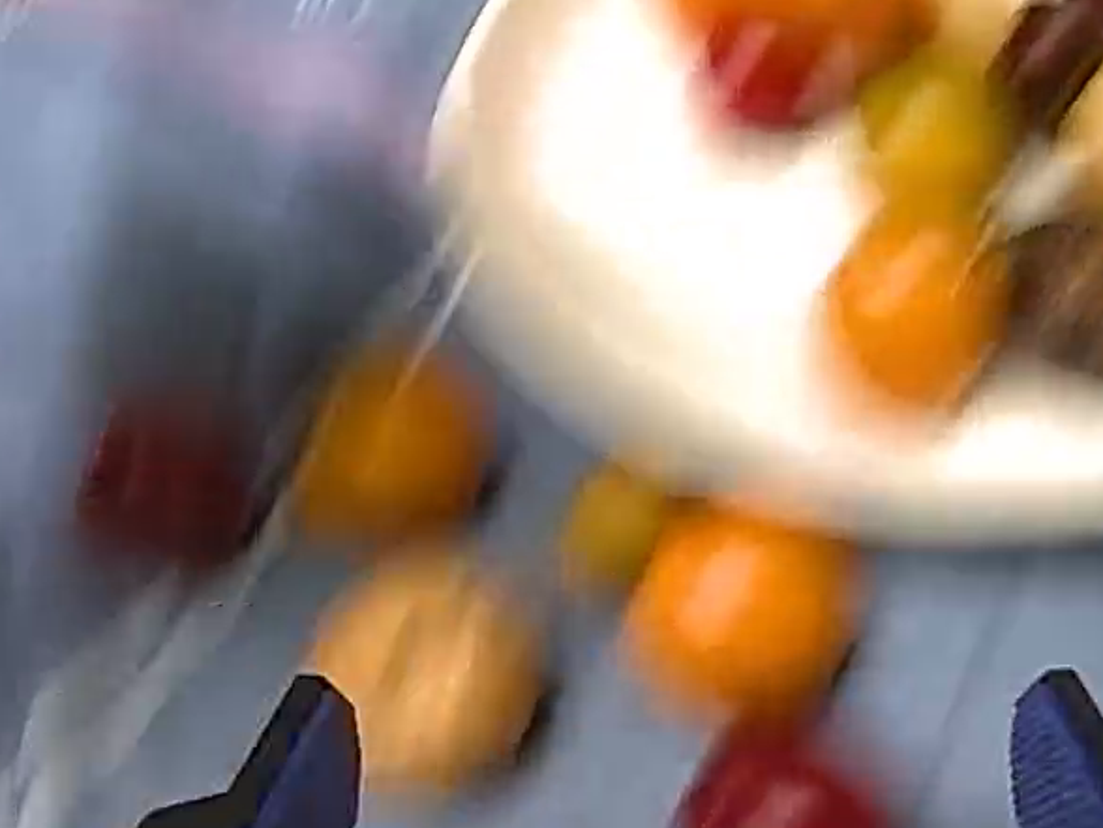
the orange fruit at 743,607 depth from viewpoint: 19.6 cm
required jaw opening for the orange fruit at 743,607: 3.9 cm
